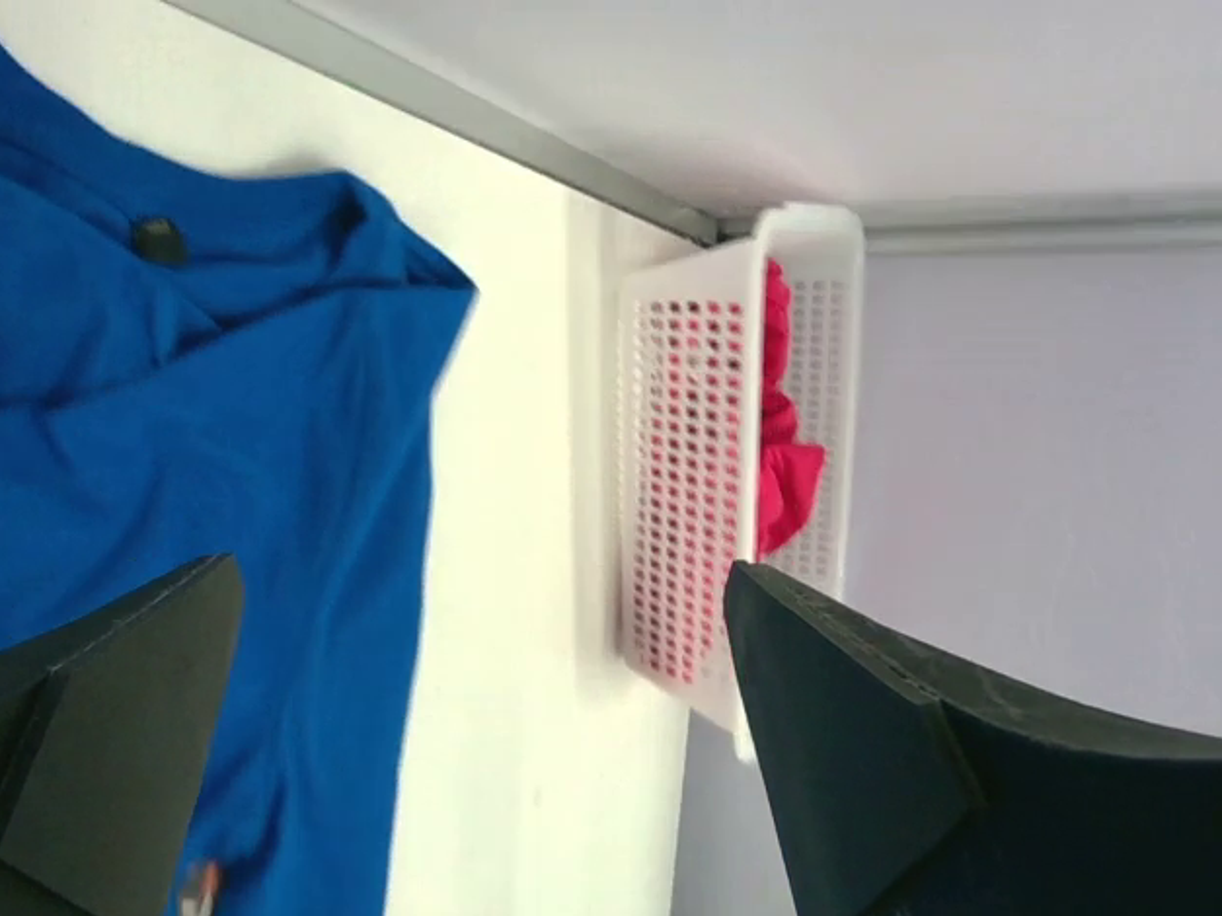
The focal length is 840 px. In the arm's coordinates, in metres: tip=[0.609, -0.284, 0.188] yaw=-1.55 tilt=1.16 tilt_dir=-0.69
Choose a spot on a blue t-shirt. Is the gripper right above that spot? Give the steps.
Blue t-shirt: pixel (61, 414)
Spot straight below the gripper: (13, 500)
Offset right in the picture ≈ 0.014 m
Offset up in the picture ≈ 0.024 m
Picture right, in the arm's axes = (cos(yaw), sin(yaw)) = (cos(-1.55), sin(-1.55)) = (0.021, -1.000)
Picture up, in the arm's axes = (-sin(yaw), cos(yaw)) = (1.000, 0.021)
Move = offset right × picture right + offset up × picture up = 0.014 × (0.021, -1.000) + 0.024 × (1.000, 0.021) = (0.024, -0.013) m
Target = tip + move = (0.609, -0.284) + (0.024, -0.013) = (0.633, -0.297) m
Distance to move = √(0.024² + (-0.013)²) = 0.027 m
Lined up (within 0.02 m)? 0.027 ≥ 0.02, so no
